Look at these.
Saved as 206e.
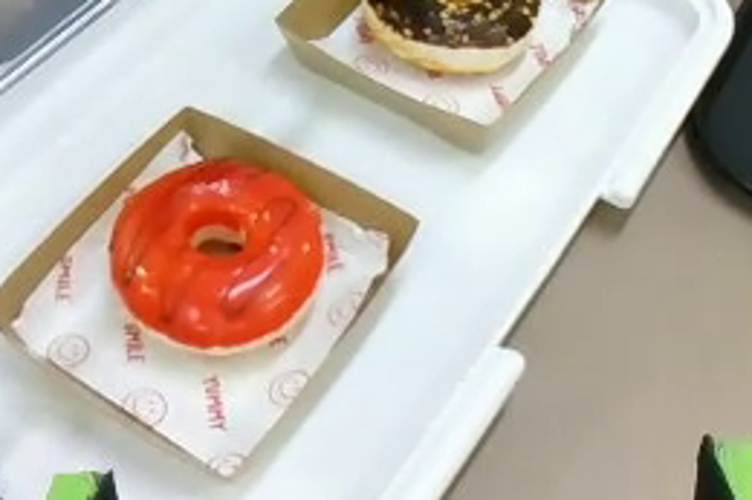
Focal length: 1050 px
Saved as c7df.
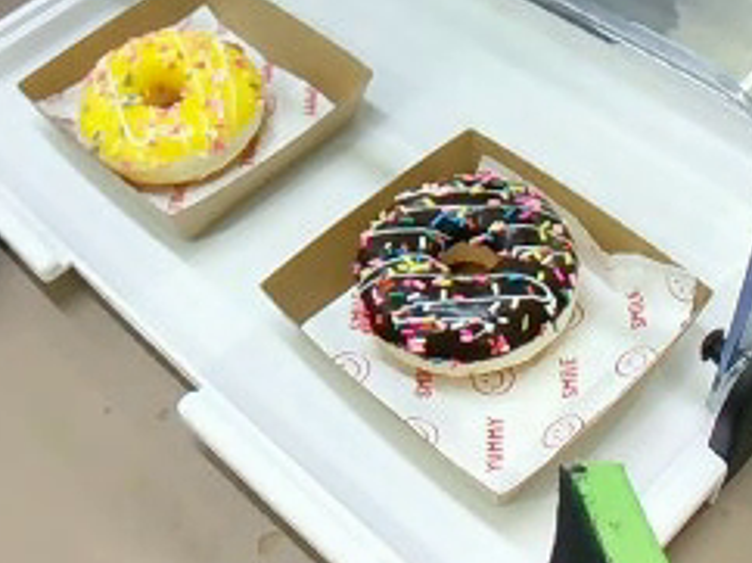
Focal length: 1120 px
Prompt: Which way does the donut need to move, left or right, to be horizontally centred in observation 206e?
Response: right

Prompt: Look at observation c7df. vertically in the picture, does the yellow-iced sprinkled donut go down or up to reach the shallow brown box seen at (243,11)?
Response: up

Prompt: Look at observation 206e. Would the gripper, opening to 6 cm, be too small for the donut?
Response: yes

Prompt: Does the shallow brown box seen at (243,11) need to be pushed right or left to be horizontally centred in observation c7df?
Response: right

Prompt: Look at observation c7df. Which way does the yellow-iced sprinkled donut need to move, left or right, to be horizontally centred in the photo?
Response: right

